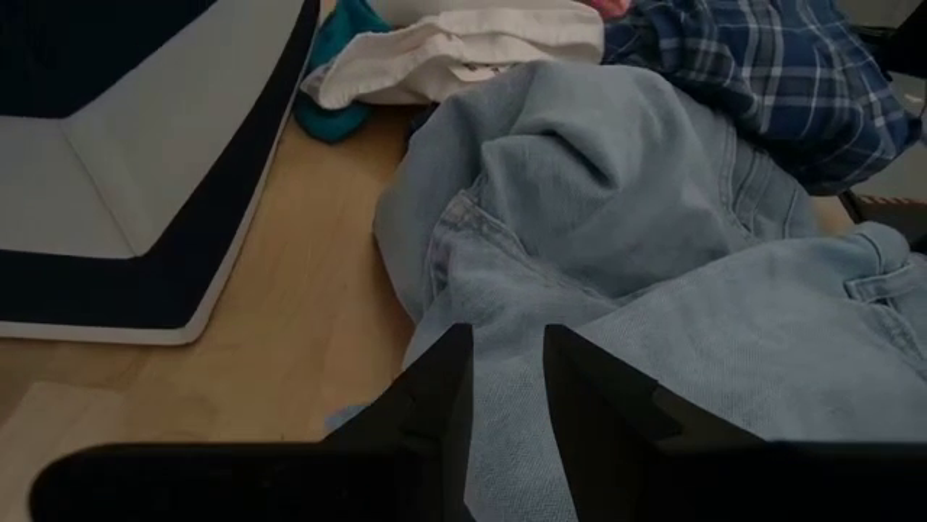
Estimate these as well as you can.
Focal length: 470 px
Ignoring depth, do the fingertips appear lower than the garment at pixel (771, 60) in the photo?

Yes.

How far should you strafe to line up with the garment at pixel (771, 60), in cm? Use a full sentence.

The TCP must translate sideways to align with the garment at pixel (771, 60), by 18.5 centimetres to the right.

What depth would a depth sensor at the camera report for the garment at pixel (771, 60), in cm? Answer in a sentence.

The distance between the camera and the garment at pixel (771, 60) comes out to 29.9 centimetres.

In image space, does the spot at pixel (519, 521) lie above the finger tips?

No.

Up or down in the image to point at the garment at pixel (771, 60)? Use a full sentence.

In the wrist camera image, pointing straight at the garment at pixel (771, 60) requires the gripper to move up.

